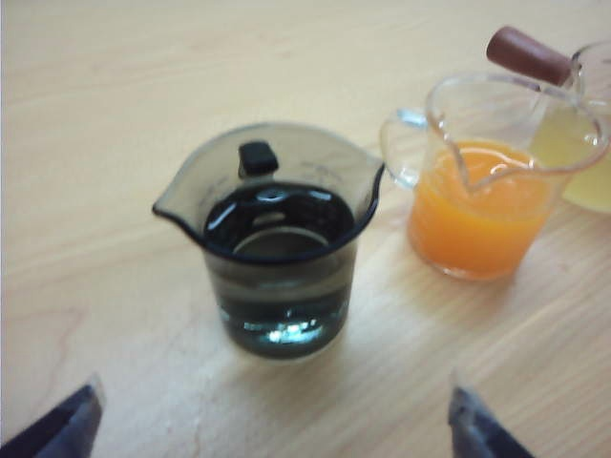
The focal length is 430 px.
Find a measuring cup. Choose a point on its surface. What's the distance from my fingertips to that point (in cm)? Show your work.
Where the fingertips would meet: at (271, 403), depth ≈ 9.5 cm
Measuring cup: at (487, 193), depth ≈ 14.6 cm
Ahead = object depth − fingertip depth = 14.6 − 9.5 = 5.1 cm
Right of the fingertips ≈ 6.7 cm
Down from the fingertips ≈ -5.0 cm
Total distance = √(ahead² + right² + down²) = √(5.1² + 6.7² + (-5.0)²) = 9.8 cm
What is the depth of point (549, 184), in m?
0.141
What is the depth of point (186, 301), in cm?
16.7
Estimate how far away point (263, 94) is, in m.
0.266
